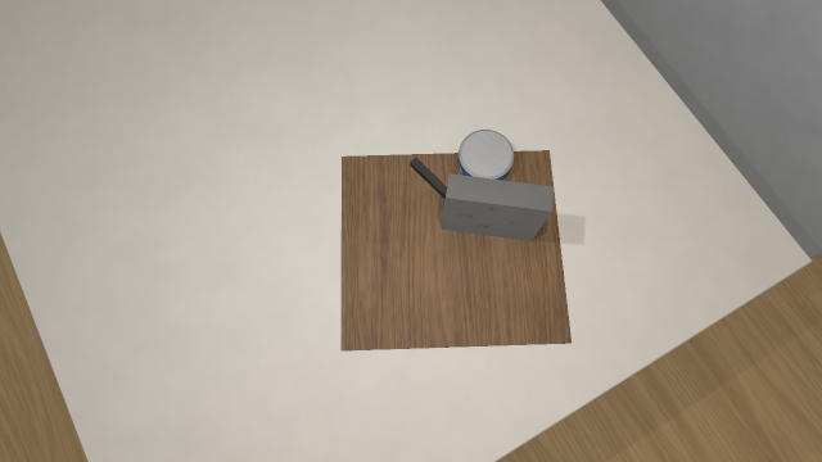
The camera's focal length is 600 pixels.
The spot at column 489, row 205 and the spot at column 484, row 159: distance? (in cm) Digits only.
14
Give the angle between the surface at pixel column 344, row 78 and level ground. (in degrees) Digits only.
0
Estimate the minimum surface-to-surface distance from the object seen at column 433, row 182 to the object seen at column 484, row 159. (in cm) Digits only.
3
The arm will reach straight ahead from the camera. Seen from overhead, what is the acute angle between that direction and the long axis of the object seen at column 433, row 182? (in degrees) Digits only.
44
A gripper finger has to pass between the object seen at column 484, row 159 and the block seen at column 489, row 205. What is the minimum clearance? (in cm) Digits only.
4
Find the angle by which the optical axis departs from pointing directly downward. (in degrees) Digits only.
18
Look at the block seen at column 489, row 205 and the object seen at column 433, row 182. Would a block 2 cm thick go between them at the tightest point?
no
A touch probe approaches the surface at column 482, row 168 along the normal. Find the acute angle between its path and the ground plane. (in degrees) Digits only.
88
